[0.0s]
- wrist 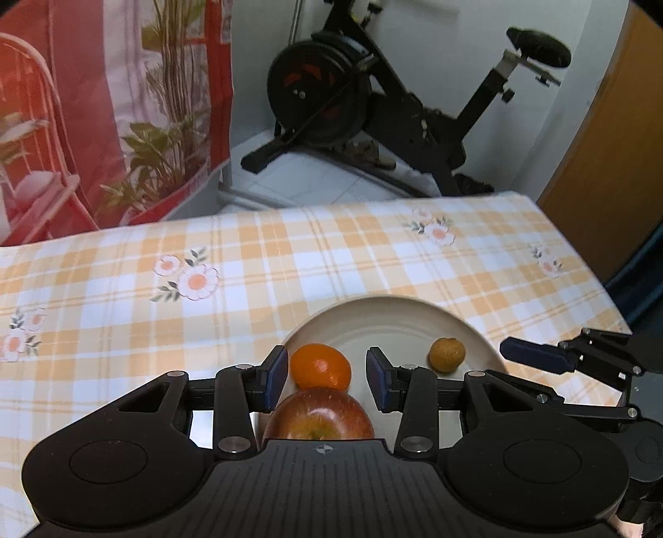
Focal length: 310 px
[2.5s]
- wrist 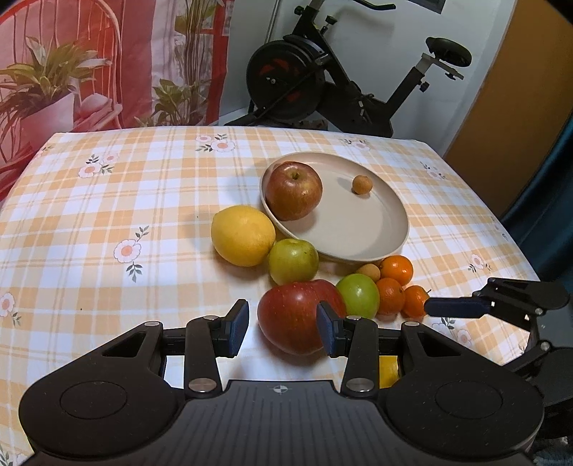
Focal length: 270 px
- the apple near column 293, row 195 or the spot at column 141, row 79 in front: apple near column 293, row 195
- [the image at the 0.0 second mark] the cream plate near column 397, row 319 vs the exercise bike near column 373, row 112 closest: cream plate
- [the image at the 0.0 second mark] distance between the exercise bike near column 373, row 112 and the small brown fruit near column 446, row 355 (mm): 1066
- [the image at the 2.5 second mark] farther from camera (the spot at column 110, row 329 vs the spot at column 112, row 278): spot at column 112, row 278
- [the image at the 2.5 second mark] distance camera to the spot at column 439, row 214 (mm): 399
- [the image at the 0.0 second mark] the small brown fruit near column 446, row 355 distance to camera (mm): 221
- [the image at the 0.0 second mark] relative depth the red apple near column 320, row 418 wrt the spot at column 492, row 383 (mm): 63
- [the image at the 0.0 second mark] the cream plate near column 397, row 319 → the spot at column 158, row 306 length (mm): 203
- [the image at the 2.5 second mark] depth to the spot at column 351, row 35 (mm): 1114
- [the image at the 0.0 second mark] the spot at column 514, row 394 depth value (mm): 76
